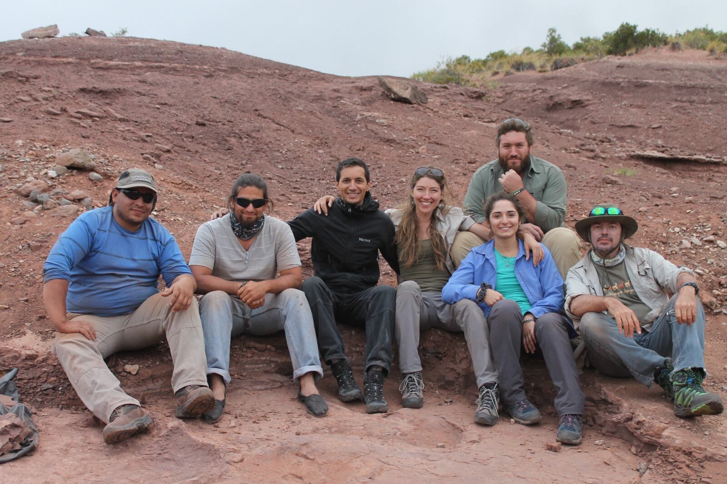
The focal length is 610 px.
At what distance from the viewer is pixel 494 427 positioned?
13.0ft

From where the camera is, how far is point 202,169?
8.66 metres

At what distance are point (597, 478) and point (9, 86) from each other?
9.60 metres

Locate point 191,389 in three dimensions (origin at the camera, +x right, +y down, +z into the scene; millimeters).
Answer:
(-1025, 880, 3650)

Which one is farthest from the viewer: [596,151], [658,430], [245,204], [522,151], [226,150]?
[596,151]

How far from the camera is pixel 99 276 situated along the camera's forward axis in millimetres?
4055

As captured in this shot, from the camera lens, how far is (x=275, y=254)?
4539 mm

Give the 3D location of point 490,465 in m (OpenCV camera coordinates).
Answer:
(0.69, 1.21, 3.33)

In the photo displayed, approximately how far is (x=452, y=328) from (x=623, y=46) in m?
19.0

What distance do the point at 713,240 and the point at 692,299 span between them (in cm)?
366

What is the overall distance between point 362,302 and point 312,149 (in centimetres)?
633

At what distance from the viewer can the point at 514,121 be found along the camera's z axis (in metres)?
5.31

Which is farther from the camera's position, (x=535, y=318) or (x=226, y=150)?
(x=226, y=150)

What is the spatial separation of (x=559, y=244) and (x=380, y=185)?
4698mm

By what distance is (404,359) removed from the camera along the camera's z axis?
14.0 ft

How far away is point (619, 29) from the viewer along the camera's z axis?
67.8 feet

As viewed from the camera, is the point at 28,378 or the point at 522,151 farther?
the point at 522,151

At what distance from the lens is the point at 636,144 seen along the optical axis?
42.3ft

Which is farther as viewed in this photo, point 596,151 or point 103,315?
point 596,151

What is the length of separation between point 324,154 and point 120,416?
740cm

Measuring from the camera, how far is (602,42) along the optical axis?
22.3m

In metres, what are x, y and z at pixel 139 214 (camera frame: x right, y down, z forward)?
(-1.49, -0.18, 4.10)

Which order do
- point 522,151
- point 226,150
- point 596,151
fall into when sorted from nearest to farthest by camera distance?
point 522,151, point 226,150, point 596,151
